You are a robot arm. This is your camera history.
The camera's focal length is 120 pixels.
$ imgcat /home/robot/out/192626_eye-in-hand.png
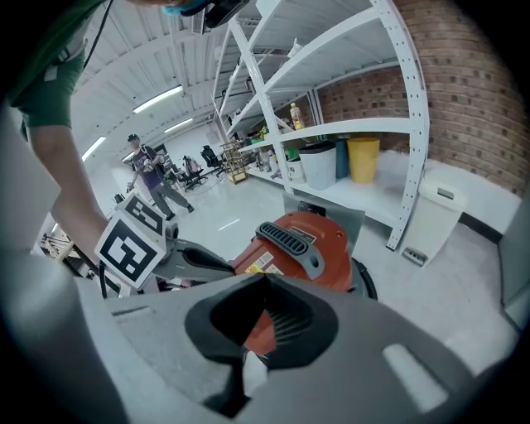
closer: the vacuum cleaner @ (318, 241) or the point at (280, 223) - the vacuum cleaner @ (318, 241)
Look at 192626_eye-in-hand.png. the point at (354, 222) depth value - 28.2 centimeters
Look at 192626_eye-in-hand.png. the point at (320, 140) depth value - 119.1 centimeters
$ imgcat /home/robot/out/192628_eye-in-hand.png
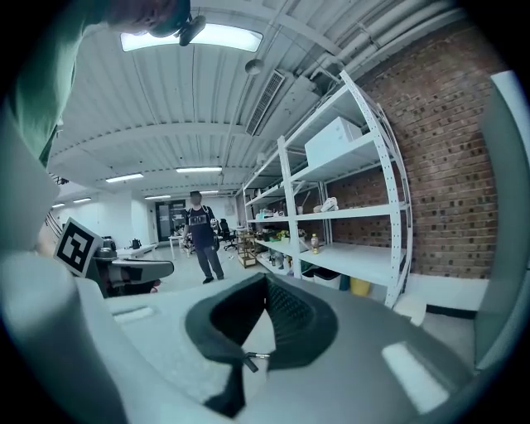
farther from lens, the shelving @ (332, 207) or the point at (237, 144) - the point at (237, 144)
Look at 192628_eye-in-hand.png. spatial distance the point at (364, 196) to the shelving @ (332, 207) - 56.9 centimeters
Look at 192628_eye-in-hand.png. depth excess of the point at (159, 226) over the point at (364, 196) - 390.6 centimeters
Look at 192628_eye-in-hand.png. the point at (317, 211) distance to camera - 107.0 centimeters
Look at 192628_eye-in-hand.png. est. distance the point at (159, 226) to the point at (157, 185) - 229.0 centimeters
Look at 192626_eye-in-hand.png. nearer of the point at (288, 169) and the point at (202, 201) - the point at (288, 169)
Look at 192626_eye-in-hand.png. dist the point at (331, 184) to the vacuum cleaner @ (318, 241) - 76.3 centimeters
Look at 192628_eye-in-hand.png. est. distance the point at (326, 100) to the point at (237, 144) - 215.1 centimeters
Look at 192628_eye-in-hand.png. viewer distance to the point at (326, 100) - 122.9 centimeters
